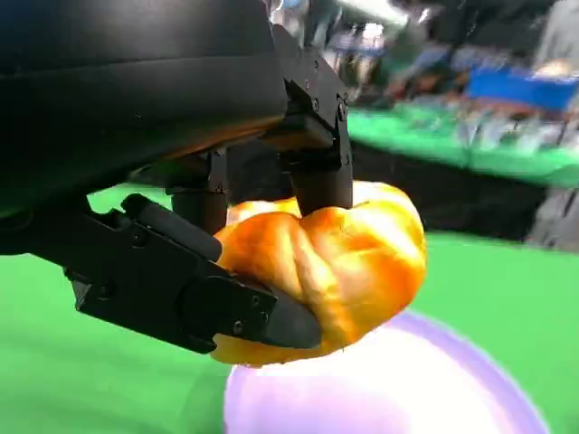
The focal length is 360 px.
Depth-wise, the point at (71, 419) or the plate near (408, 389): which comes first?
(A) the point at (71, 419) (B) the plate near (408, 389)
(A)
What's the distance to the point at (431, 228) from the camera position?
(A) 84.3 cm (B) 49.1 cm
(A)
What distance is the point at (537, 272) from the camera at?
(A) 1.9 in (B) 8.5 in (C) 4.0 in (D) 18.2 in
(D)
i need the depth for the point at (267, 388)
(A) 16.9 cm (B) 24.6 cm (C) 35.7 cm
(B)
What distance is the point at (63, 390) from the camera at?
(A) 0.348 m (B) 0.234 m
(B)
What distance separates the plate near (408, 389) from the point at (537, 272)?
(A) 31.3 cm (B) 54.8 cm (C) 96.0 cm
(A)
